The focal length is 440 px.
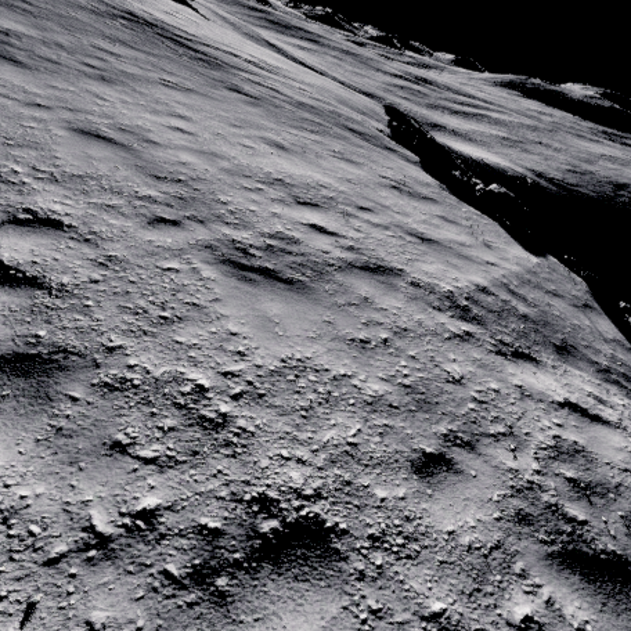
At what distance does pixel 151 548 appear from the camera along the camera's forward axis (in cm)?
241

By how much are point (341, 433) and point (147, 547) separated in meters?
1.55

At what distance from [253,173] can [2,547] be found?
267 inches

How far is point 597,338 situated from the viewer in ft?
24.8

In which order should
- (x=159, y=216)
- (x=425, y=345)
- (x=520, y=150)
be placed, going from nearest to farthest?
(x=425, y=345)
(x=159, y=216)
(x=520, y=150)

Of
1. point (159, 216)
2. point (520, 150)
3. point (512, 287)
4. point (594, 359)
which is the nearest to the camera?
point (159, 216)

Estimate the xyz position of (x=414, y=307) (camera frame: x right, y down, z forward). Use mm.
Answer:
(1229, -105, 5467)

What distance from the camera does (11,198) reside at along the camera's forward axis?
192 inches

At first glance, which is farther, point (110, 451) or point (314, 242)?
point (314, 242)

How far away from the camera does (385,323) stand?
4.98 meters

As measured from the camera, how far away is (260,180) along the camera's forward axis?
7.71 meters

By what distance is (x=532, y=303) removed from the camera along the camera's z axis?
737 cm

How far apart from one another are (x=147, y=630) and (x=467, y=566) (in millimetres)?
1906

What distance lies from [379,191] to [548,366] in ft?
17.5

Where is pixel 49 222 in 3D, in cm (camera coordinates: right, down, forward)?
(-283, -100, 471)

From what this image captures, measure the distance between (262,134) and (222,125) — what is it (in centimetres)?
95

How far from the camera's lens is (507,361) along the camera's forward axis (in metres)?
5.06

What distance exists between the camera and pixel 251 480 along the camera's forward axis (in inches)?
114

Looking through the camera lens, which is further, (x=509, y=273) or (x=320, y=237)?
(x=509, y=273)

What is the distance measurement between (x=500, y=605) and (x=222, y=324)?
2.96 metres

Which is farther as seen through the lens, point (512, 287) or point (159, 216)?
point (512, 287)

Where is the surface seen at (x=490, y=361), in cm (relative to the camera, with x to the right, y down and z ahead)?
(196, 51, 495)

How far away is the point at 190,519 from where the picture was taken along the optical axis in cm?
259
